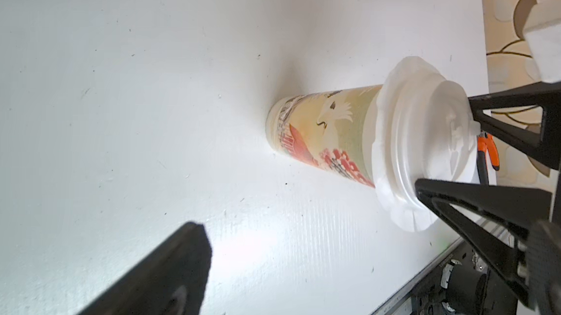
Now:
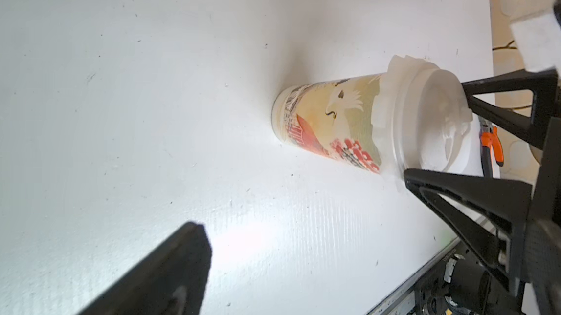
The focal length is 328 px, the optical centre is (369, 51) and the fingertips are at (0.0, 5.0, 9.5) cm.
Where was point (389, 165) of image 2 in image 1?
[382, 175]
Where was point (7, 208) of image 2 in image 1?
[2, 222]
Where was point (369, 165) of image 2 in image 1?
[355, 175]
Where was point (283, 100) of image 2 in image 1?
[277, 110]
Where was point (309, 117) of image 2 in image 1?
[301, 128]
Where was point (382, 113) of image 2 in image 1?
[378, 124]
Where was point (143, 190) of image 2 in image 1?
[137, 201]
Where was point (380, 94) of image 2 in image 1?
[374, 106]
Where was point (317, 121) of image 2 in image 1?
[308, 131]
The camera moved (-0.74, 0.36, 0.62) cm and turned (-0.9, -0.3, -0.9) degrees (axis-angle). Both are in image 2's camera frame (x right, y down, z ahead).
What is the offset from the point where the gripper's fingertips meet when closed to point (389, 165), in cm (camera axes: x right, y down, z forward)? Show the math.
Same point in image 1: (382, 175)
Lens distortion: small
With the camera's turn undone = (382, 175) rotated by (0.9, 0.3, 0.9) degrees = (382, 169)
Disparity in x = 382 - 389 = -7 px, too small to triangulate
Depth by eye ≈ 22.6 cm
Right of the camera ≈ 1.4 cm
Down from the camera ≈ 7.3 cm
Offset = (right, down, depth) - fingertips = (1.4, 7.3, 22.6) - (0.0, 5.0, 9.5) = (1.4, 2.3, 13.1) cm
Between the fingers? no
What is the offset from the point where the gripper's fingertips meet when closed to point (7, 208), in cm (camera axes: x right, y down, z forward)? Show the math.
Same point in image 1: (2, 222)
Lens distortion: small
With the camera's turn undone = (2, 222) rotated by (0.9, 0.3, 0.9) degrees = (6, 209)
Disparity in x = 6 - 7 = -1 px, too small to triangulate
Depth by eye ≈ 19.9 cm
Right of the camera ≈ -22.1 cm
Down from the camera ≈ 8.9 cm
Offset = (right, down, depth) - fingertips = (-22.1, 8.9, 19.9) - (0.0, 5.0, 9.5) = (-22.1, 3.9, 10.4) cm
Between the fingers? no
